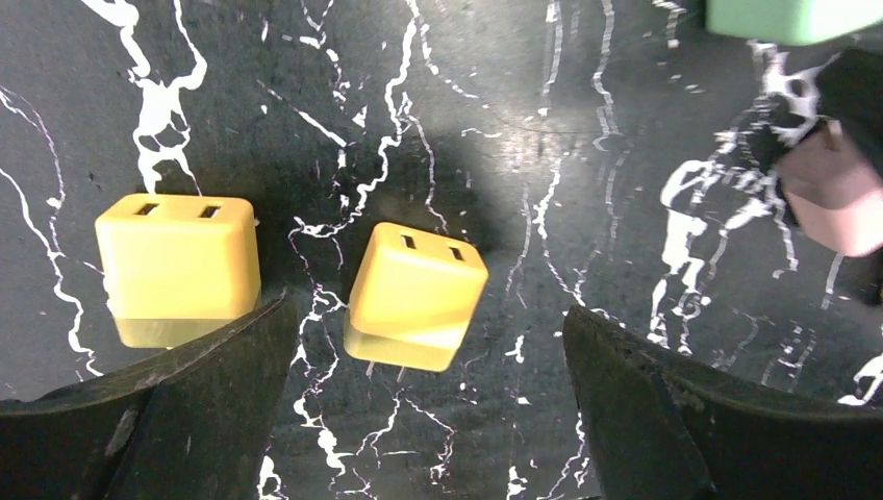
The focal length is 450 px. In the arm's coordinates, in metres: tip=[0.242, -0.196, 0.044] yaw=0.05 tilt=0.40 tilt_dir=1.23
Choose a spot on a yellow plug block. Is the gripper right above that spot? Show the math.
Yellow plug block: pixel (421, 278)
Where the gripper would land: (424, 301)
Gap right in the image ≈ -0.001 m
Gap up in the image ≈ 0.009 m
Image right, in the arm's axes = (cos(yaw), sin(yaw)) = (cos(0.05), sin(0.05)) = (0.999, 0.050)
Image up, in the arm's axes = (-sin(yaw), cos(yaw)) = (-0.050, 0.999)
Move = gap right × image right + gap up × image up = -0.001 × (0.999, 0.050) + 0.009 × (-0.050, 0.999) = (-0.001, 0.009) m
Target = tip + move = (0.242, -0.196) + (-0.001, 0.009) = (0.241, -0.187) m
Distance to move = √((-0.001)² + 0.009²) = 0.009 m
Lined up (within 0.02 m)? 0.009 < 0.02, so yes
